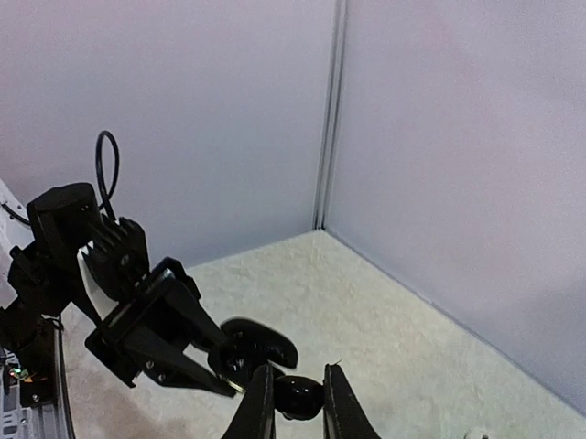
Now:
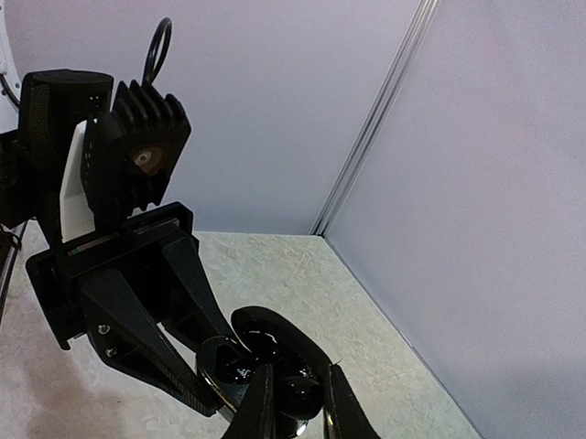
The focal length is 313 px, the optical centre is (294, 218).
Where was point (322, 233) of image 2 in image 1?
[322, 225]
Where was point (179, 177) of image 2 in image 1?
[177, 222]
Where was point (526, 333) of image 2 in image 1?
[526, 261]
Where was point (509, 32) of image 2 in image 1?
out of view
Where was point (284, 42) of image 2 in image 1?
[224, 73]
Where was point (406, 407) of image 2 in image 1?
[437, 359]
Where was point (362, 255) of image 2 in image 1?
[362, 234]
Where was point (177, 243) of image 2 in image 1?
[174, 291]
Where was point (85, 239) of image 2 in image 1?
[115, 312]
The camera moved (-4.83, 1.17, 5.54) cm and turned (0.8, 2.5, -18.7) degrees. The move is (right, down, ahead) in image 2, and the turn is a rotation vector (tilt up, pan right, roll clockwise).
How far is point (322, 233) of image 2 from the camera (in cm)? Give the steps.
In image 1: (322, 225)
Lens distortion: small
Corrected for the turn = (322, 225) rotated by (-0.8, -2.5, 18.7) degrees = (304, 236)
Disparity in x = 304 - 322 = -18 px
Pixels from centre = 304 - 294 = 10 px
Depth = (focal length * move right - pixels from centre * move ahead) / disparity = (313 * (-4.83) - 10 * 5.54) / (-18) = (-1511.79 - 55.4) / (-18) = -1567.19 / (-18) = 87.1 cm
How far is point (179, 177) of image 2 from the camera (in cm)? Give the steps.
In image 1: (177, 222)
Lens distortion: too large to triangulate
Depth by eye ~ 61.6 cm
